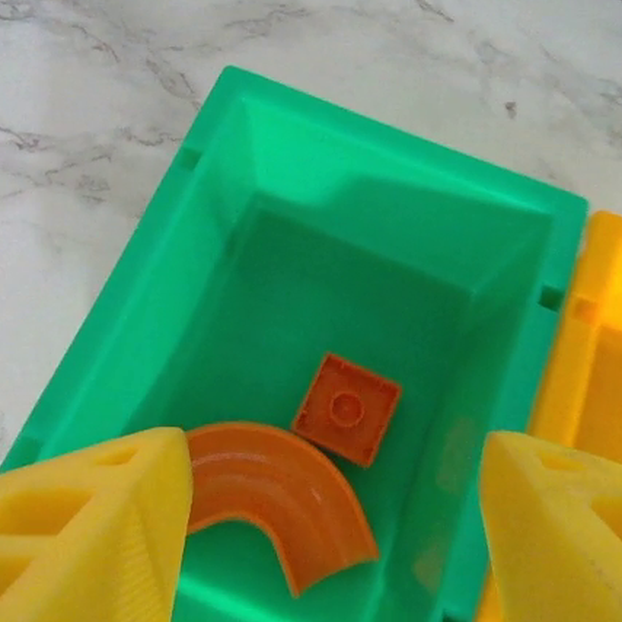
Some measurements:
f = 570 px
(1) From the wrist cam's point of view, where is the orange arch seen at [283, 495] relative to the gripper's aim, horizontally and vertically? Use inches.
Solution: 0.7 to the left, 3.4 down
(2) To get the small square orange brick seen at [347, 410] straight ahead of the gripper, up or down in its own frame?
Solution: down
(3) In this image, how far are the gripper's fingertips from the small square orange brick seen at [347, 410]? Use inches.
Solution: 4.6
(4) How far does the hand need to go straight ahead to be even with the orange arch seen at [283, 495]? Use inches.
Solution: 2.6
